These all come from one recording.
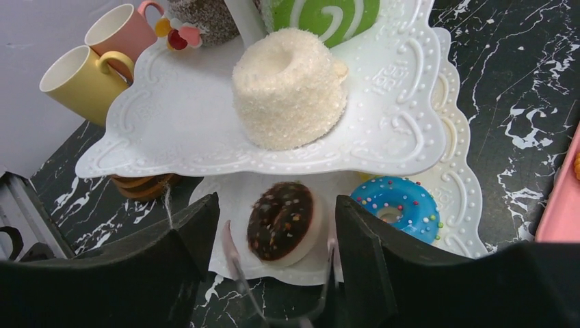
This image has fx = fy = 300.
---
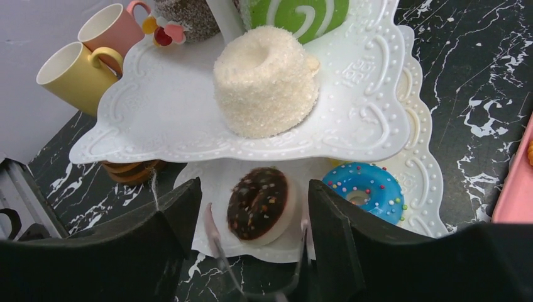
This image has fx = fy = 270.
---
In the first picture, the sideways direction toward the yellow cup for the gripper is left.
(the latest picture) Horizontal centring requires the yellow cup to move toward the right.
